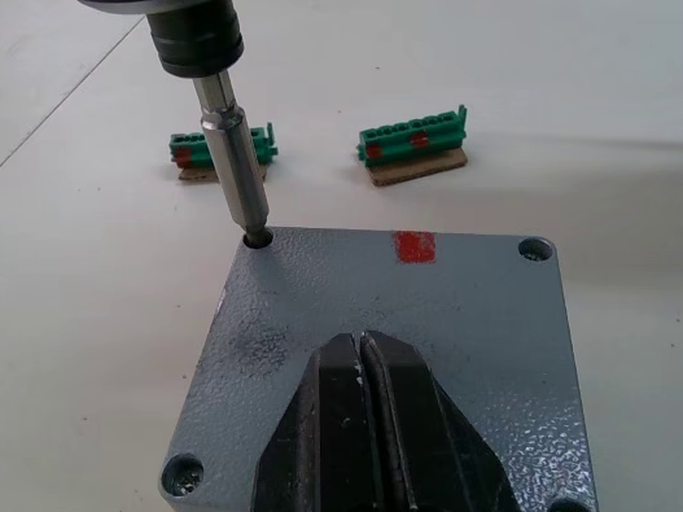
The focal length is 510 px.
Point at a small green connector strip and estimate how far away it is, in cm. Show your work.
Position in the image: (430, 135)
Opposite edges: (357, 152), (464, 125)
Size in the image = sqrt((464 - 357)^2 + (152 - 125)^2) = 110 px
Physical size ≈ 4.8 cm
Distance from the camera = focal length * physical size / size in the image = 510 * 4.8 / 110 = 22.3 cm
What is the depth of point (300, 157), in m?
0.24
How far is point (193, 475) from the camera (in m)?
0.09
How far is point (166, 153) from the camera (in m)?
0.25
